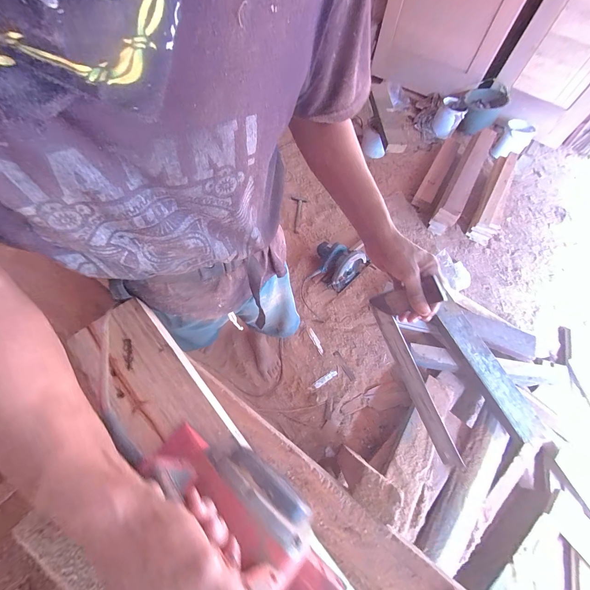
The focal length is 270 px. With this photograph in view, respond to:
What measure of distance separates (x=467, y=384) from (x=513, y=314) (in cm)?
48.2

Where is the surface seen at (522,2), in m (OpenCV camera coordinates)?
(1.093, -1.410, 1.235)

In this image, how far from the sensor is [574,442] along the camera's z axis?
97.3 centimetres

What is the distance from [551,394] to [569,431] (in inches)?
4.97

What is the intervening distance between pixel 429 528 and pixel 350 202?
3.325ft

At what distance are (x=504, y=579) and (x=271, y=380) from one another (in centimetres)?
91.4

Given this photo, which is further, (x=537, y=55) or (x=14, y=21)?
(x=537, y=55)

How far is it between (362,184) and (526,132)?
1.62 m

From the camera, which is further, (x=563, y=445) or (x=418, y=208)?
(x=418, y=208)

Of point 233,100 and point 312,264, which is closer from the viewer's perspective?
point 233,100

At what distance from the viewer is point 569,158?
1.61 metres

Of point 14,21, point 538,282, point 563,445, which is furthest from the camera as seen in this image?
point 538,282

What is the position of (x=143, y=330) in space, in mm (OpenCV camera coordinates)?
(-229, 52, 422)

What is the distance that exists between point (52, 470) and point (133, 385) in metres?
0.21

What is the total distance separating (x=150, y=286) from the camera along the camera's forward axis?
385 millimetres

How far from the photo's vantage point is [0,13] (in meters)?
0.09

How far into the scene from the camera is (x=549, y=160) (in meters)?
1.62

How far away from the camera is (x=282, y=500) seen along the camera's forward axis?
303 mm

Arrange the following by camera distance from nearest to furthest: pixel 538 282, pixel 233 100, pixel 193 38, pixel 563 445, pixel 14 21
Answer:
1. pixel 14 21
2. pixel 193 38
3. pixel 233 100
4. pixel 563 445
5. pixel 538 282

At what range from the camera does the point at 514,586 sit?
2.614 ft

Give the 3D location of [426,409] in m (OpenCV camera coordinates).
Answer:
(0.213, 0.183, 0.444)

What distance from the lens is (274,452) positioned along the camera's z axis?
430mm

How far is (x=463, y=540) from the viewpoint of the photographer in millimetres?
845
